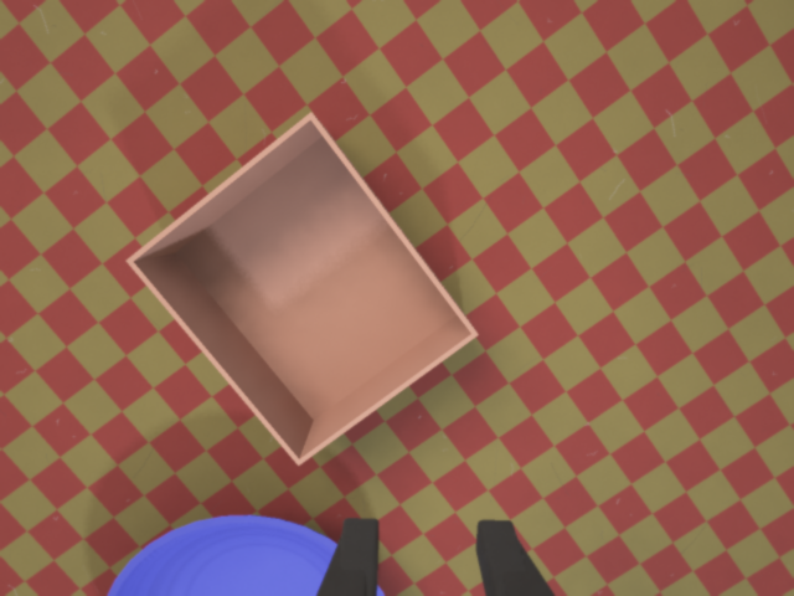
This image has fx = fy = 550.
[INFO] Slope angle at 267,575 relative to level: 0°
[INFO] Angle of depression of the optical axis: 81°
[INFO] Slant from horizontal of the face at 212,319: 90°
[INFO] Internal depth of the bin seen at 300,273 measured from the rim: 1.5 inches
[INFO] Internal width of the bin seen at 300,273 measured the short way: 3.1 inches
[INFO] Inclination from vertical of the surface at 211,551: 64°
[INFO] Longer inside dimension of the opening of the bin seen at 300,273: 3.6 inches
